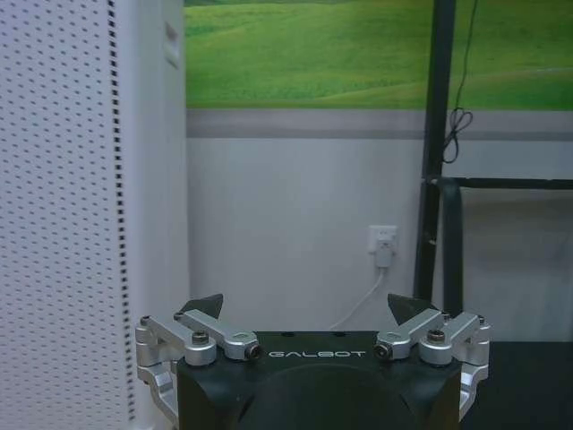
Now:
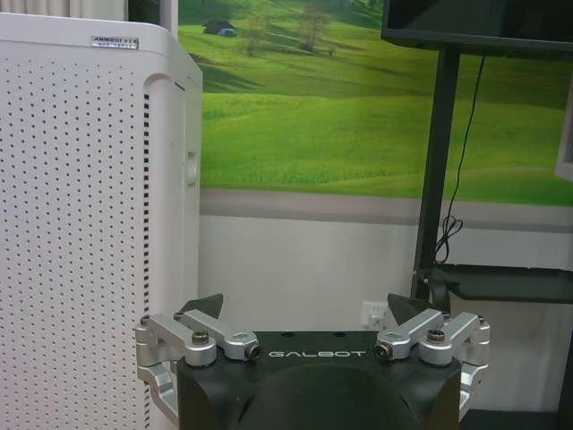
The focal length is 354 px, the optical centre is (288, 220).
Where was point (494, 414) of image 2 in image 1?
[519, 344]
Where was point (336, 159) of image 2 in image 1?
[333, 71]
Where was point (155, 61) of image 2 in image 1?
out of view
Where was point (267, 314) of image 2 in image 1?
[268, 244]
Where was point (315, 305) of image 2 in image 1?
[319, 232]
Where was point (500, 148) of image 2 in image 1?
[511, 48]
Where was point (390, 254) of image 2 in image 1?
[397, 172]
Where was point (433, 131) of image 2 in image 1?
[436, 20]
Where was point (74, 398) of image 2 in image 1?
[47, 273]
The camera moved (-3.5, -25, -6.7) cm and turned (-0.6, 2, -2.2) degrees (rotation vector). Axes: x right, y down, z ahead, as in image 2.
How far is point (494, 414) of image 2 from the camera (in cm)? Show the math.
Same point in image 1: (519, 344)
Lens distortion: small
Corrected for the turn = (519, 344) rotated by (0.6, -2, 2.2) degrees = (496, 346)
Disparity in y = 346 − 414 = -68 px
Pixels from centre = 346 − 220 = 126 px
Depth = (focal length × move down − pixels from centre × move ahead) / disparity = (354 × (-25) − 126 × (-6.7)) / (-68) = (-8850 − (-844.2)) / (-68) = -8005.8 / (-68) = 117.7 cm
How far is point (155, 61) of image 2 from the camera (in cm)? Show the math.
Same point in image 1: out of view, so can't triangulate
Depth by eye ≈ 53.5 cm
